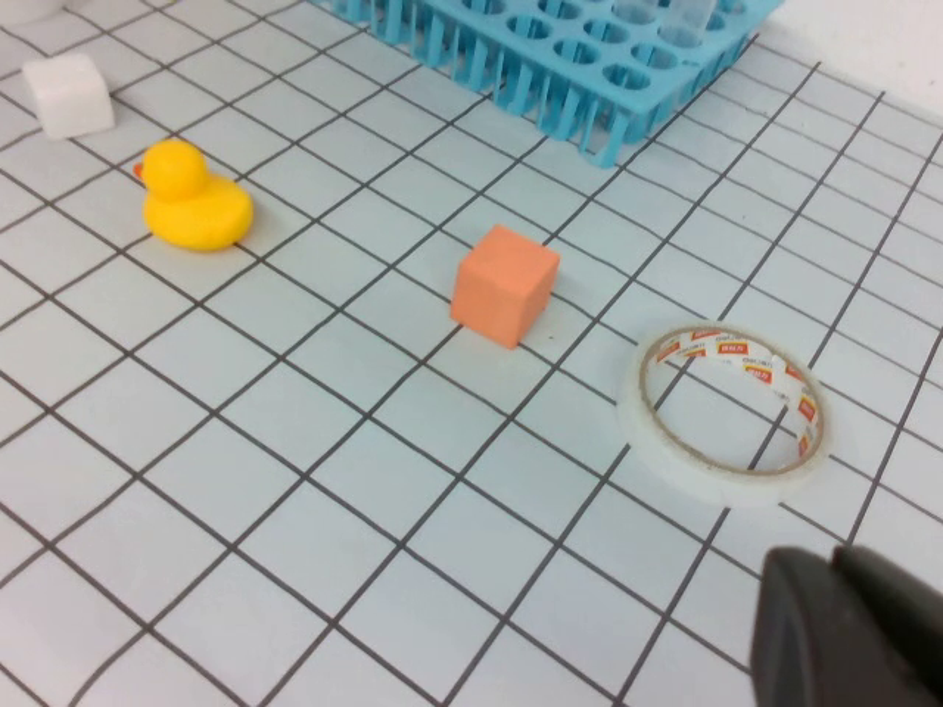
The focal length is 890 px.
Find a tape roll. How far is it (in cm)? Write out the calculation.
Location: (725, 414)
Edges: (628, 367), (819, 463)
Apparent span = √((819 - 628)² + (463 - 367)²) = 214 px
Physical span ≈ 9.1 cm
Distance from the camera = focal length × physical span / apparent span = 890 × 9.1 / 214 = 37.8 cm
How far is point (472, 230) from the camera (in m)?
0.473
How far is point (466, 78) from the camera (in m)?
0.557
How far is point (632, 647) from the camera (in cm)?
34.0
